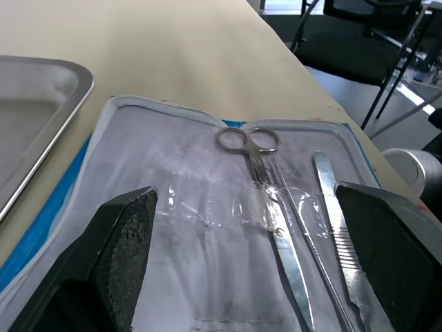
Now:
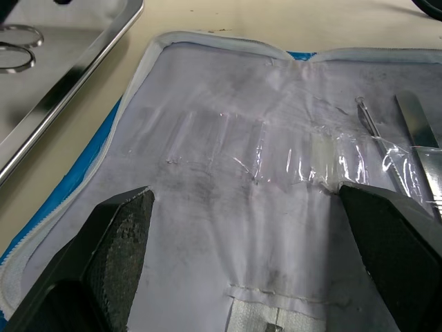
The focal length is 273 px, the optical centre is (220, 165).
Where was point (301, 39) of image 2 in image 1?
[232, 107]
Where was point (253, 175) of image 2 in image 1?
[207, 223]
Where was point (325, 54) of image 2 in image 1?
[252, 124]
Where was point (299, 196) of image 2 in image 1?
[242, 238]
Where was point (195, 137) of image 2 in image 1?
hidden
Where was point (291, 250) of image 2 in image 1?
[240, 283]
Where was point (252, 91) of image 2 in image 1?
[198, 153]
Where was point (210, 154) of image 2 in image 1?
[168, 208]
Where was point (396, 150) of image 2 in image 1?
[308, 196]
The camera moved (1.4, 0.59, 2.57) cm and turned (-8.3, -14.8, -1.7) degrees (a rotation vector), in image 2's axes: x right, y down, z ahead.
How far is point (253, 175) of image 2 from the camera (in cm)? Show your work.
Same point in image 1: (207, 223)
Lens distortion: small
With the camera's turn undone = (207, 223) rotated by (8.3, 14.8, 1.7) degrees = (277, 184)
Disparity in x = 277 - 253 = 24 px
Pixels from centre = 277 - 220 = 57 px
Depth = (focal length · move right - pixels from centre · move ahead) / disparity = (273 · 1.4 - 57 · 2.57) / 24 = (382.2 - 146.49) / 24 = 235.71 / 24 = 9.8 cm
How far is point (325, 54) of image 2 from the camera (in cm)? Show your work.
Same point in image 1: (252, 124)
Lens distortion: small
With the camera's turn undone = (252, 124) rotated by (8.3, 14.8, 1.7) degrees = (332, 80)
Disparity in y = 80 - 54 = 26 px
Pixels from centre = 80 - 165 = -85 px
Depth = (focal length · move down - pixels from centre · move ahead) / disparity = (273 · 0.59 - (-85) · 2.57) / 26 = (161.07 - (-218.45)) / 26 = 379.52 / 26 = 14.6 cm
